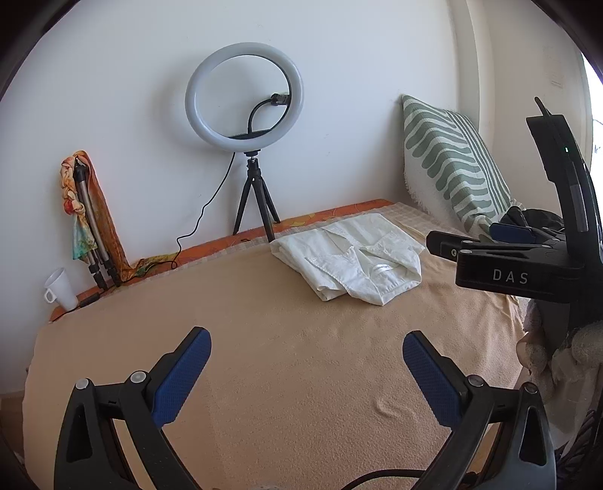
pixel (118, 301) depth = 37.2 cm
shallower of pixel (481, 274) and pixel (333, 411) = pixel (481, 274)
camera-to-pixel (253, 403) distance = 22.6 cm
